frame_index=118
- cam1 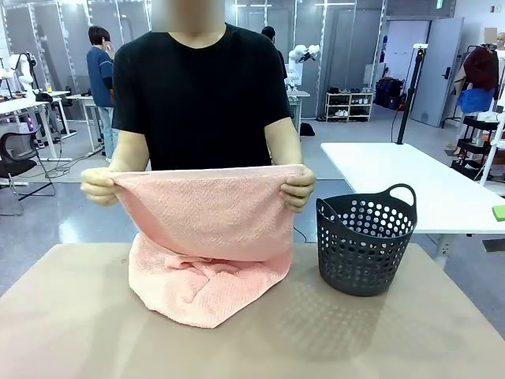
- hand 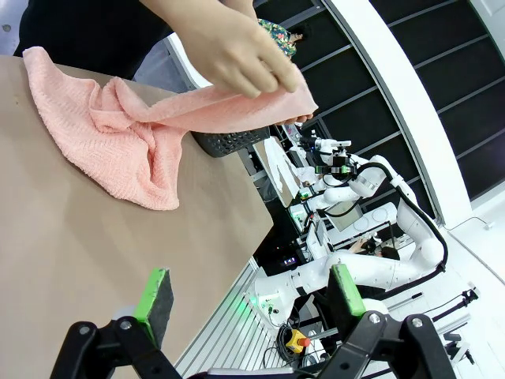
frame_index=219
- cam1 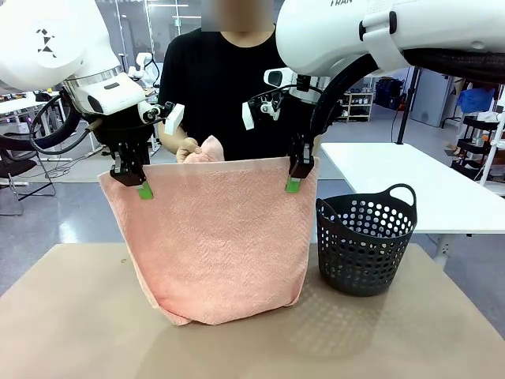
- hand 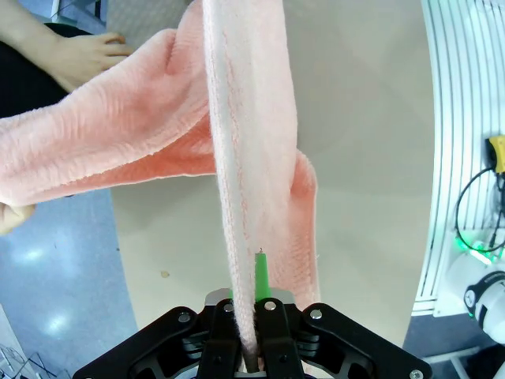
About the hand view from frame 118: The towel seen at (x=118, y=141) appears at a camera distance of forty-nine centimetres.
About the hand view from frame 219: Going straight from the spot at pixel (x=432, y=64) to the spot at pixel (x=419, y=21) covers seventeen centimetres.
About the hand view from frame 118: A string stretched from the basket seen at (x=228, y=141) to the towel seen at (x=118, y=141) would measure forty-five centimetres.
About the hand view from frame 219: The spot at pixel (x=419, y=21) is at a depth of thirty-seven centimetres.
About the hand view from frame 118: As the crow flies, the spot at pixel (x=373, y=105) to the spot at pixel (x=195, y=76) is three hundred fifty-five centimetres.
